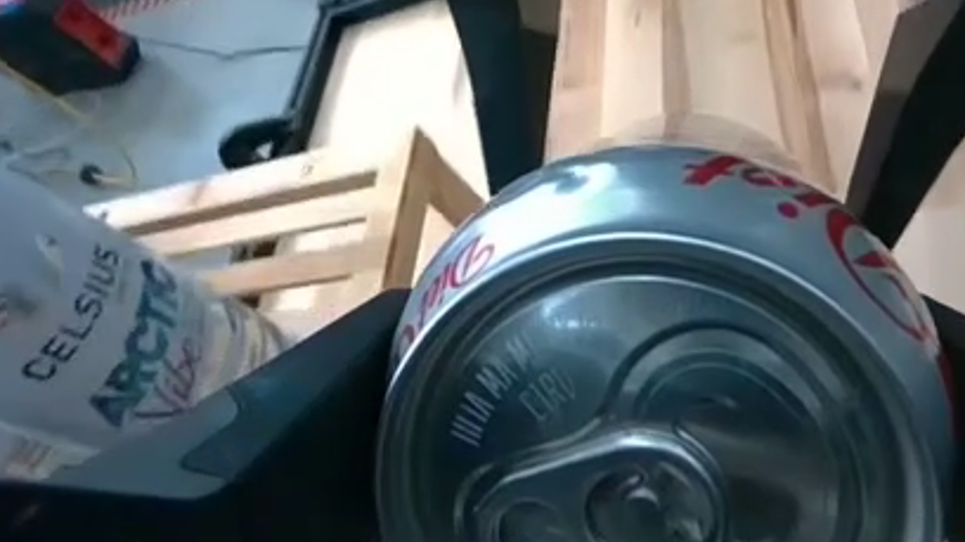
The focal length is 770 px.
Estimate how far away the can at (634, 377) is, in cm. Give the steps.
Physical span ≈ 5.7 cm
Edge pixels: (393, 377), (942, 377)
Apparent span = 942 - 393 = 549 px
Depth = focal length * physical span / apparent span = 770 * 5.7 / 549 = 8.0 cm
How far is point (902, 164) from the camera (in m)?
0.155
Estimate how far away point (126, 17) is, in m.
2.899
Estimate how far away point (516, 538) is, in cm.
8.1
